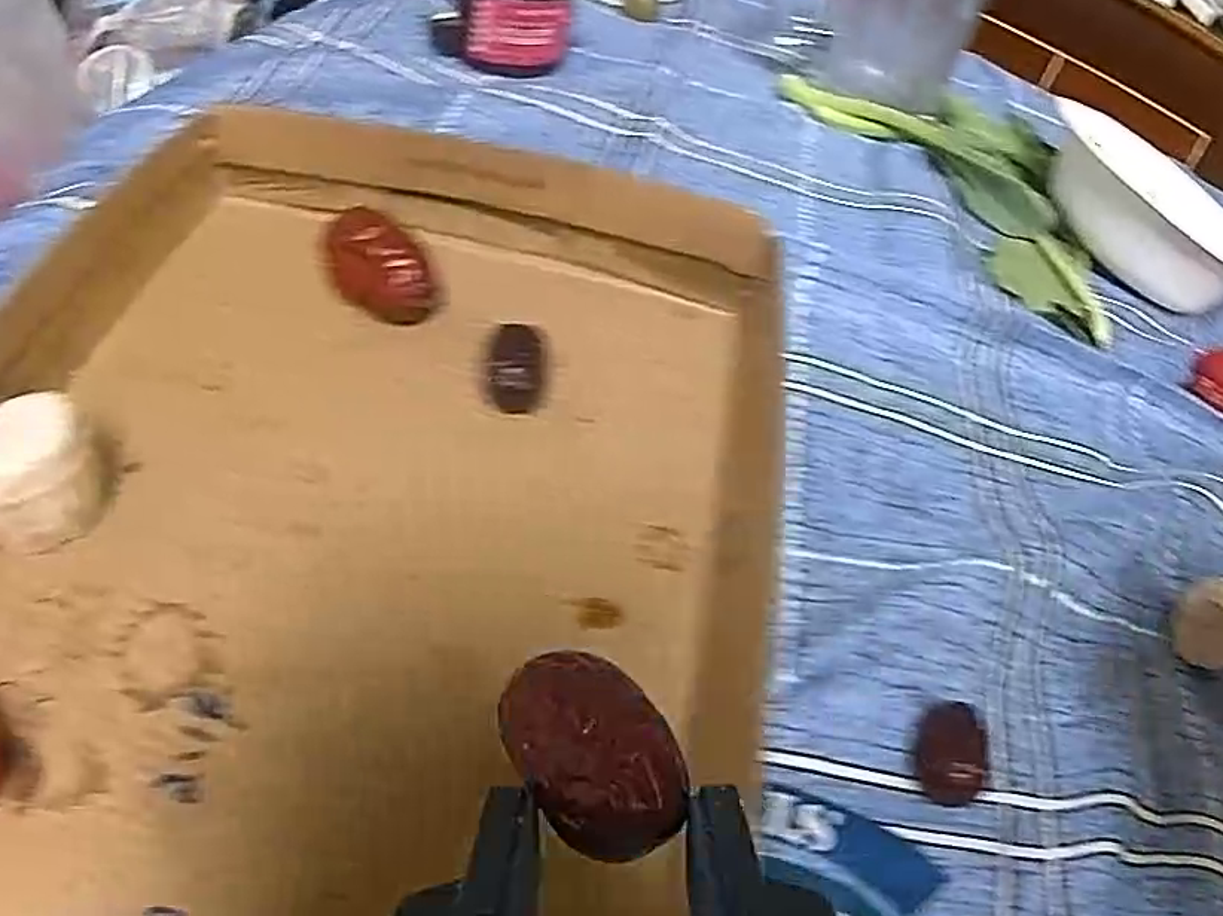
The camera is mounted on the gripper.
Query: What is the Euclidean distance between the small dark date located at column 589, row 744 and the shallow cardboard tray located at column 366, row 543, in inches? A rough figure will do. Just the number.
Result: 5
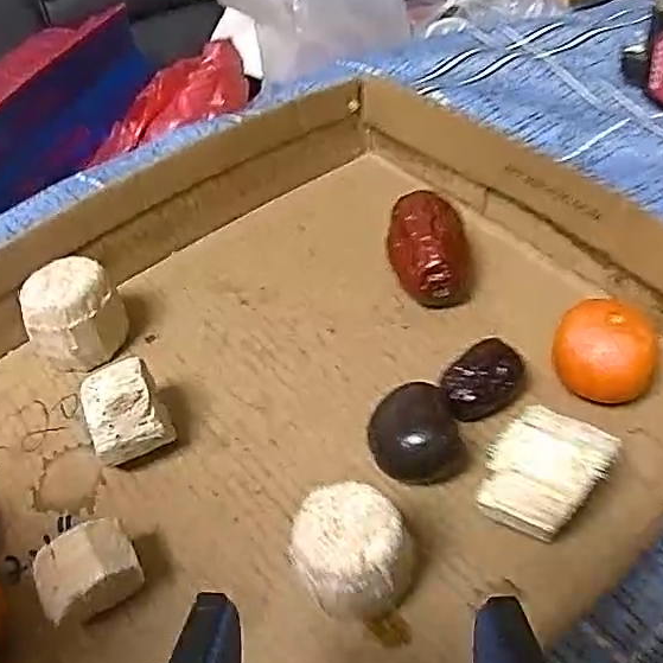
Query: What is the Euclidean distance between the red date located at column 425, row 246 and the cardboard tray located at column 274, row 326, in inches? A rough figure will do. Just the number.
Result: 2
